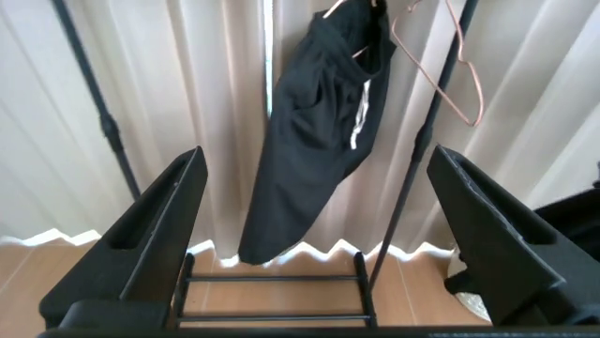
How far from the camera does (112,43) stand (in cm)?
75.5

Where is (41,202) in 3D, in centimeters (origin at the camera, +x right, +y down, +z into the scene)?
(-102.6, 14.1, 122.4)

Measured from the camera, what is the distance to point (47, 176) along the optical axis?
1.118 m

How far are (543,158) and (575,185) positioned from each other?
0.706 feet

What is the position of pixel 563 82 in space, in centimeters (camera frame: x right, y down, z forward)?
(74.1, -23.6, 84.9)

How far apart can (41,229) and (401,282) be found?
1.606m

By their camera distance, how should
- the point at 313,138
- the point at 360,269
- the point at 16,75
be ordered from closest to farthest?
the point at 313,138 → the point at 16,75 → the point at 360,269

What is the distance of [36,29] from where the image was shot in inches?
29.77

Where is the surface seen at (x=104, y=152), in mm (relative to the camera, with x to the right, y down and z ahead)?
(-648, -50, 1029)

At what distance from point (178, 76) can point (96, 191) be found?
648 millimetres

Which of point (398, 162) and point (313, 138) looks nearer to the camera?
point (313, 138)

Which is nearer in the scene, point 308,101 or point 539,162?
point 308,101

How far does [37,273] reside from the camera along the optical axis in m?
1.314

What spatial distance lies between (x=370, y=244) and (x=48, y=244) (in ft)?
4.874

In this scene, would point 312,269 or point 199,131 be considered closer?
point 199,131

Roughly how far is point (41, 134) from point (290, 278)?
1036mm

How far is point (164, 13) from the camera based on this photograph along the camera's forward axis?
0.728 metres

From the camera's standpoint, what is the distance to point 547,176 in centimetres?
110.9

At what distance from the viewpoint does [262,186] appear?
561 millimetres

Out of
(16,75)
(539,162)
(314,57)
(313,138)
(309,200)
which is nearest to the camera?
(314,57)

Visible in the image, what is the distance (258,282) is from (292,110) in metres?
1.005

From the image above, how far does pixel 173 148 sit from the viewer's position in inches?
38.98

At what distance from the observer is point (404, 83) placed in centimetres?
85.1
